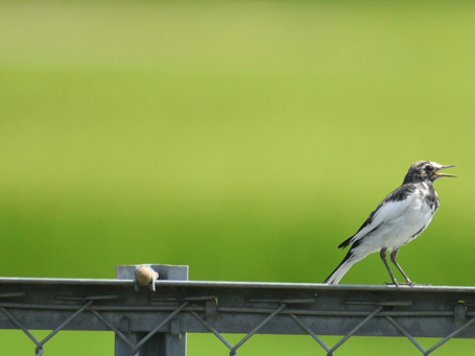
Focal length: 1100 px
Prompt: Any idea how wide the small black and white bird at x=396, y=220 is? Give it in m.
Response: 0.048 meters

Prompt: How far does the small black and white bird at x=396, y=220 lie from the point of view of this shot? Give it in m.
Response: 1.083 meters

